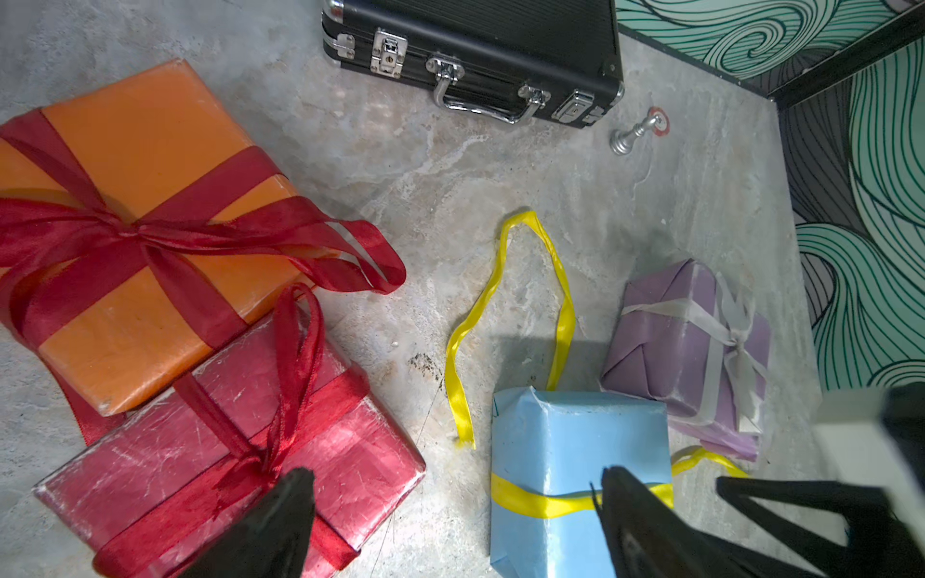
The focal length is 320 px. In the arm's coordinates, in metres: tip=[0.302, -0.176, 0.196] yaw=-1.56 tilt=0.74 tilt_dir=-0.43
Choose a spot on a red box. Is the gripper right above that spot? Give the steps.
Red box: pixel (364, 458)
Spot straight below the gripper: (389, 416)
Offset right in the picture ≈ -0.014 m
Offset up in the picture ≈ -0.022 m
Picture right, in the arm's axes = (cos(yaw), sin(yaw)) = (cos(-1.56), sin(-1.56)) = (0.011, -1.000)
Picture up, in the arm's axes = (-sin(yaw), cos(yaw)) = (1.000, 0.011)
Move = offset right × picture right + offset up × picture up = -0.014 × (0.011, -1.000) + (-0.022) × (1.000, 0.011) = (-0.022, 0.014) m
Target = tip + move = (0.302, -0.176) + (-0.022, 0.014) = (0.280, -0.162) m
Length of the move = √((-0.022)² + 0.014²) = 0.026 m
Lined up (within 0.02 m)? 0.026 ≥ 0.02, so no
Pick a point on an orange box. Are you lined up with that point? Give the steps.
Orange box: pixel (149, 131)
Spot straight below the gripper: (389, 416)
Offset right in the picture ≈ -0.135 m
Offset up in the picture ≈ 0.146 m
Picture right, in the arm's axes = (cos(yaw), sin(yaw)) = (cos(-1.56), sin(-1.56)) = (0.011, -1.000)
Picture up, in the arm's axes = (-sin(yaw), cos(yaw)) = (1.000, 0.011)
Move = offset right × picture right + offset up × picture up = -0.135 × (0.011, -1.000) + 0.146 × (1.000, 0.011) = (0.145, 0.137) m
Target = tip + move = (0.302, -0.176) + (0.145, 0.137) = (0.447, -0.039) m
Length of the move = √(0.145² + 0.137²) = 0.199 m
Lined up (within 0.02 m)? 0.199 ≥ 0.02, so no
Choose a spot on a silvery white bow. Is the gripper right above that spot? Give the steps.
Silvery white bow: pixel (727, 326)
Spot straight below the gripper: (389, 416)
Offset right in the picture ≈ 0.333 m
Offset up in the picture ≈ 0.063 m
Picture right, in the arm's axes = (cos(yaw), sin(yaw)) = (cos(-1.56), sin(-1.56)) = (0.011, -1.000)
Picture up, in the arm's axes = (-sin(yaw), cos(yaw)) = (1.000, 0.011)
Move = offset right × picture right + offset up × picture up = 0.333 × (0.011, -1.000) + 0.063 × (1.000, 0.011) = (0.067, -0.332) m
Target = tip + move = (0.302, -0.176) + (0.067, -0.332) = (0.369, -0.508) m
Length of the move = √(0.067² + (-0.332)²) = 0.339 m
Lined up (within 0.02 m)? 0.339 ≥ 0.02, so no
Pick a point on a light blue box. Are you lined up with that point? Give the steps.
Light blue box: pixel (560, 434)
Spot straight below the gripper: (389, 416)
Offset right in the picture ≈ 0.123 m
Offset up in the picture ≈ -0.017 m
Picture right, in the arm's axes = (cos(yaw), sin(yaw)) = (cos(-1.56), sin(-1.56)) = (0.011, -1.000)
Picture up, in the arm's axes = (-sin(yaw), cos(yaw)) = (1.000, 0.011)
Move = offset right × picture right + offset up × picture up = 0.123 × (0.011, -1.000) + (-0.017) × (1.000, 0.011) = (-0.016, -0.123) m
Target = tip + move = (0.302, -0.176) + (-0.016, -0.123) = (0.286, -0.299) m
Length of the move = √((-0.016)² + (-0.123)²) = 0.124 m
Lined up (within 0.02 m)? 0.124 ≥ 0.02, so no
